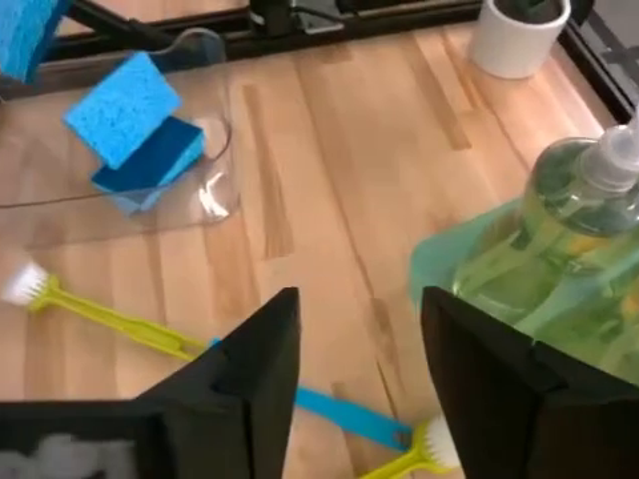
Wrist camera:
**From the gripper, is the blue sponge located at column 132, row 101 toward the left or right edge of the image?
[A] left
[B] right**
A

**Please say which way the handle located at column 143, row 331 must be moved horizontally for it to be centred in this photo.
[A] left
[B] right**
B

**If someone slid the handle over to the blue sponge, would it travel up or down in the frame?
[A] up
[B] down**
A

